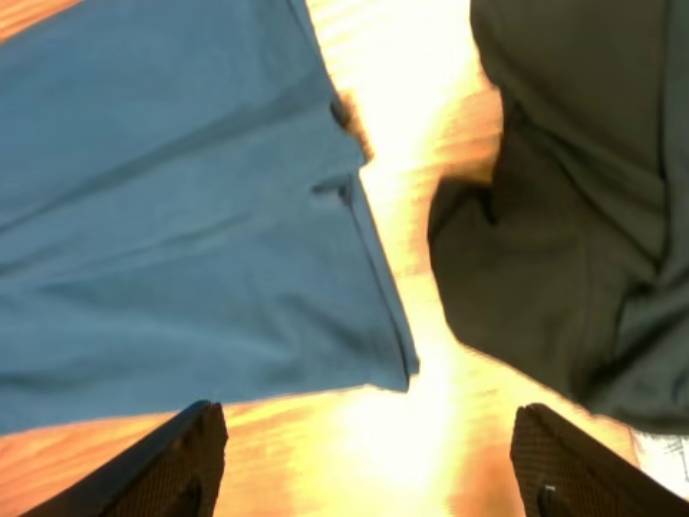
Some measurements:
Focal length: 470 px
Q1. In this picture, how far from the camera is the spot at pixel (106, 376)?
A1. 402 mm

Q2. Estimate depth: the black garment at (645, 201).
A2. 251 mm

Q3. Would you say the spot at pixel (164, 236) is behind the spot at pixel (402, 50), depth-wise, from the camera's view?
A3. yes

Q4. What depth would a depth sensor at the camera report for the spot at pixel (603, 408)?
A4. 270 mm

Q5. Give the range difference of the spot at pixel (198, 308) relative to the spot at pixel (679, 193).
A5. 117 mm

